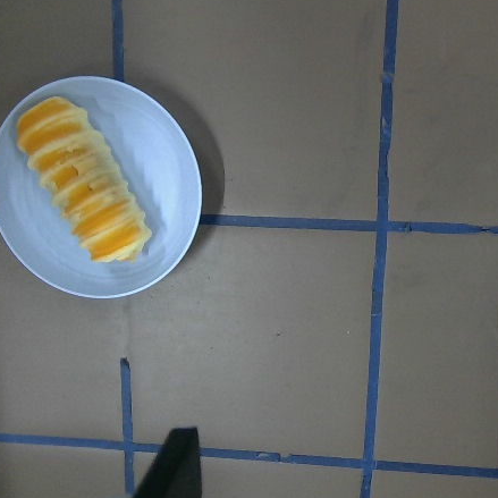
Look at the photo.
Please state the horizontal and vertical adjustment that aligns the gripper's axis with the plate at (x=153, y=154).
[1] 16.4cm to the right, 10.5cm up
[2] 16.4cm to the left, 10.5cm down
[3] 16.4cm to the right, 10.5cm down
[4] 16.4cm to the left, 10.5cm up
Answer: 4
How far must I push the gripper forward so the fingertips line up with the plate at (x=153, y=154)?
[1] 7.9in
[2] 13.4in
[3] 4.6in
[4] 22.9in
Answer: 2
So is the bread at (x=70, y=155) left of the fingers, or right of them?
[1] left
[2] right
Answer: 1
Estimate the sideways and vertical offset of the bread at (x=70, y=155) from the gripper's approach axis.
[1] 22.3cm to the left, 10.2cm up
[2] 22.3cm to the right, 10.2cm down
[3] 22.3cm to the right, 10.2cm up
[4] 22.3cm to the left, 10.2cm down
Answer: 1
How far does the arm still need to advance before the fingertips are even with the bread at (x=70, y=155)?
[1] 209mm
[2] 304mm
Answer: 2
